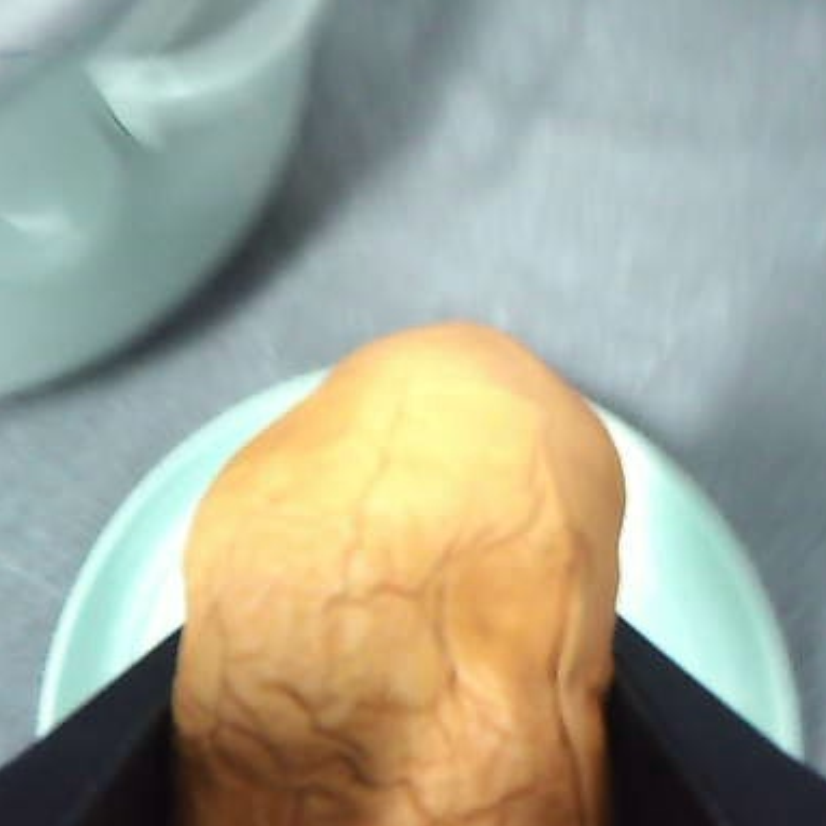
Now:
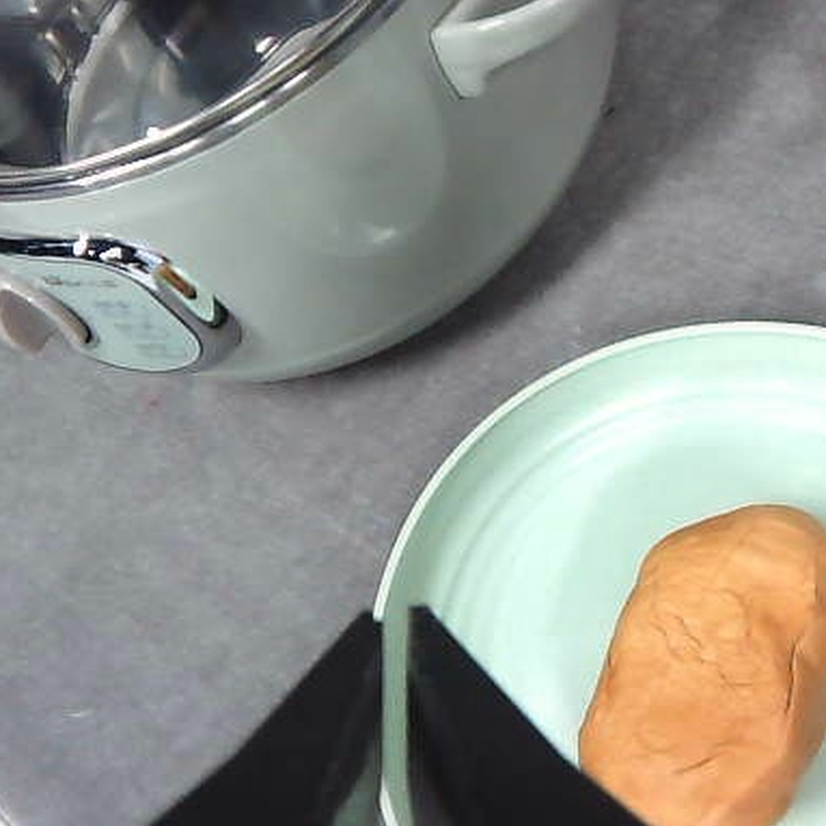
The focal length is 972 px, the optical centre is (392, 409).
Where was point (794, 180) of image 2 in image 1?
[477, 209]
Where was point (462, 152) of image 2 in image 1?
[135, 183]
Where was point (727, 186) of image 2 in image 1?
[417, 210]
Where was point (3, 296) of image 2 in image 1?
out of view
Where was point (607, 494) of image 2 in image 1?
hidden
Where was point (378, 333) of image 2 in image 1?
[52, 362]
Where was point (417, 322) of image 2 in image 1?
[97, 348]
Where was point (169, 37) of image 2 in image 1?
out of view
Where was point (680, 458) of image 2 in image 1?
hidden
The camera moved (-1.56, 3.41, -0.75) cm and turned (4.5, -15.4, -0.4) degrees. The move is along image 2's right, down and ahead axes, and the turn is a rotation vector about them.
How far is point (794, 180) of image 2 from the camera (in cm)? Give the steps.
In image 1: (477, 209)
Lens distortion: small
Without the rotation = (477, 209) rotated by (-4.5, 15.4, 0.4) degrees = (752, 280)
Disparity in y = 280 - 180 = 100 px
Pixels from centre = 280 - 409 = -129 px
Depth = (focal length × move down - pixels from centre × move ahead) / disparity = (972 × 3.41 - (-129) × (-0.75)) / 100 = (3314.52 - 96.75) / 100 = 3217.77 / 100 = 32.2 cm
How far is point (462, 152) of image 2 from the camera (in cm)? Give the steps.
In image 1: (135, 183)
Lens distortion: small
Without the rotation = (135, 183) rotated by (-4.5, 15.4, 0.4) degrees = (405, 268)
Disparity in y = 268 - 152 = 116 px
Pixels from centre = 268 - 409 = -141 px
Depth = (focal length × move down - pixels from centre × move ahead) / disparity = (972 × 3.41 - (-141) × (-0.75)) / 116 = (3314.52 - 105.75) / 116 = 3208.77 / 116 = 27.7 cm
